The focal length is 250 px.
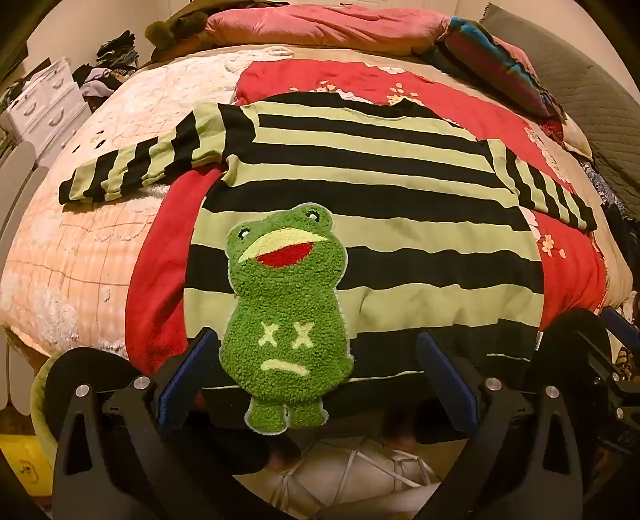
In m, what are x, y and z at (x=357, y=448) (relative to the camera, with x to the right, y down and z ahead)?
(0.090, 0.422, 0.438)

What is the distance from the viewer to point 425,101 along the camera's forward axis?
423 millimetres

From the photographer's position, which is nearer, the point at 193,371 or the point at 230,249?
the point at 193,371

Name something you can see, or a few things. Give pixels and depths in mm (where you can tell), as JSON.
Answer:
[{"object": "pale bedspread", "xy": [80, 248]}, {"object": "small sweater", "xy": [360, 192], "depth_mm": 264}]

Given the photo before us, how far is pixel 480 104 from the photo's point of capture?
18.88 inches

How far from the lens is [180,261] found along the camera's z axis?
20.9cm

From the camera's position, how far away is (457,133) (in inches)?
13.83

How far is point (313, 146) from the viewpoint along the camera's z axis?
0.303m

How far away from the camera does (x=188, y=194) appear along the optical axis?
244 millimetres

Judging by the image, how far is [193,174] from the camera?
25.9 cm

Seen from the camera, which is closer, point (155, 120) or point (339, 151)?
point (339, 151)

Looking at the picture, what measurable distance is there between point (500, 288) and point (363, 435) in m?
0.501

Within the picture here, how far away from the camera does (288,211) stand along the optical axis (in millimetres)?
232

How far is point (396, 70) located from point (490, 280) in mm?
592

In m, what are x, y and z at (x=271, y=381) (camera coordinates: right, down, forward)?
(-0.035, 0.089, 0.168)

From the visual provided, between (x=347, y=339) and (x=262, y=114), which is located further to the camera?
(x=262, y=114)

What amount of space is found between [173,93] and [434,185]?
621mm

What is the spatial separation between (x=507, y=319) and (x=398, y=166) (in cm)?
23.6
